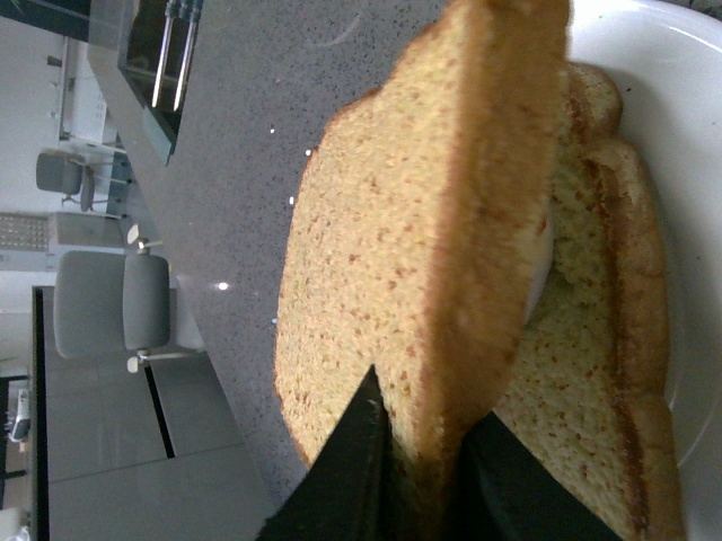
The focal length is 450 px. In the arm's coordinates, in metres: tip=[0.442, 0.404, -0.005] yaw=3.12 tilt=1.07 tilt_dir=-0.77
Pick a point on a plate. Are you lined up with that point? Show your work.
Plate: pixel (658, 47)
Where the gripper would land if it went straight down: (512, 368)
Error right in the image: about 0.034 m
Error up in the image: about 0.090 m
Image right, in the arm's axes = (cos(yaw), sin(yaw)) = (cos(3.12), sin(3.12)) = (-1.000, 0.022)
Image up, in the arm's axes = (-sin(yaw), cos(yaw)) = (-0.022, -1.000)
Move = error right * image right + error up * image up = 0.034 * (-1.000, 0.022) + 0.090 * (-0.022, -1.000) = (-0.036, -0.089) m
Target = tip + move = (0.442, 0.404) + (-0.036, -0.089) = (0.406, 0.315) m
Length of the move = sqrt((-0.036)^2 + (-0.089)^2) = 0.096 m
Lined up (within 0.02 m)? 0.096 >= 0.02, so no
